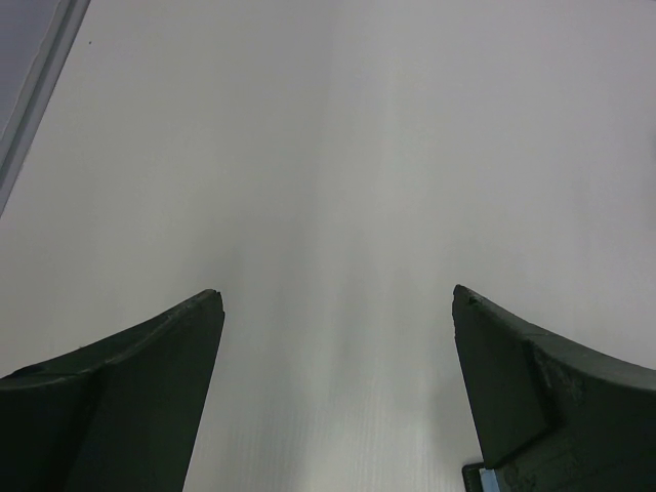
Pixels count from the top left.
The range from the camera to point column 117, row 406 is 3 inches.
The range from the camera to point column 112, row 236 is 14 inches.
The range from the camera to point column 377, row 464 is 13 inches.
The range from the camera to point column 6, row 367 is 12 inches.
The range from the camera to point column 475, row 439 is 13 inches.
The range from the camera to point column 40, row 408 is 2 inches.
